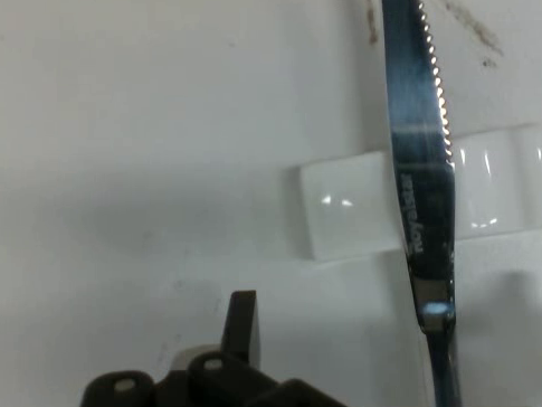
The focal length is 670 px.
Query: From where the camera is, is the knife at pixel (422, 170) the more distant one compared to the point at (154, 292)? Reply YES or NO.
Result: NO.
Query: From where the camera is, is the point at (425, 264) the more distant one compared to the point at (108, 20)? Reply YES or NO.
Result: NO.
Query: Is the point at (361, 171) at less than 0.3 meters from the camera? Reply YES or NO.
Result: YES.
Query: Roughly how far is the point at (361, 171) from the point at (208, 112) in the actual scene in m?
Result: 0.06 meters.
